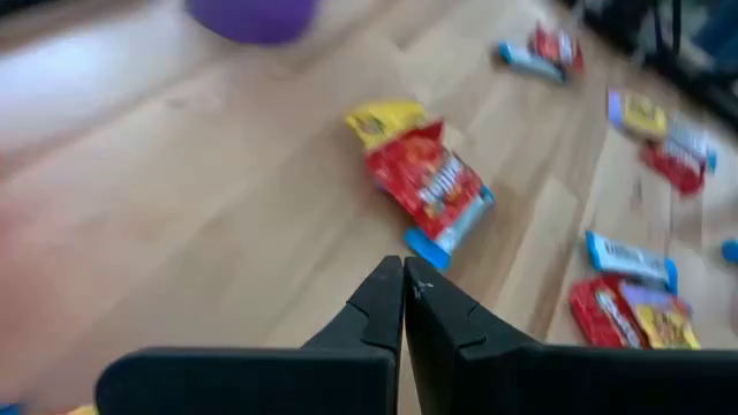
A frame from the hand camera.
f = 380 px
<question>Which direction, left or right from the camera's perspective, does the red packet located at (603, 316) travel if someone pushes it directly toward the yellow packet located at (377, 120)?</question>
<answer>left</answer>
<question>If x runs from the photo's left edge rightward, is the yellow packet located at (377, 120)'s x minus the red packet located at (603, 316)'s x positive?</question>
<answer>no</answer>
